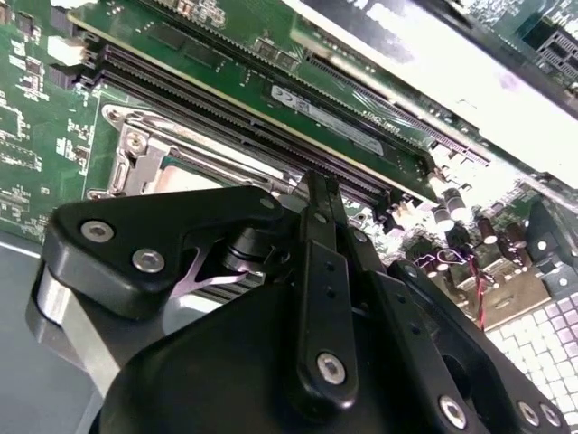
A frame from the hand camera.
- How far away from the viewer does point [389, 120] sit (inches)? A rough figure will do.
- 6 in
- How far away from the viewer does point [80, 214] sit (inches)? A rough figure will do.
- 3 in
- How far away from the viewer does point [377, 108] sit (inches)? A rough figure will do.
- 6 in
- How far away from the viewer does point [384, 224] sit (inches)? A rough figure will do.
- 7 in
- How far away from the viewer does point [154, 51] sit (inches)? A rough figure will do.
- 4 in
- How far away from the viewer does point [555, 325] sit (inches)? A rough figure will do.
- 6 in
- What's the distance between point [80, 214] and point [555, 325] (inches)? A rough figure will do.
- 8 in
- how far between point [389, 120] and point [469, 417]
In inches, please. A rough figure will do.
- 4 in
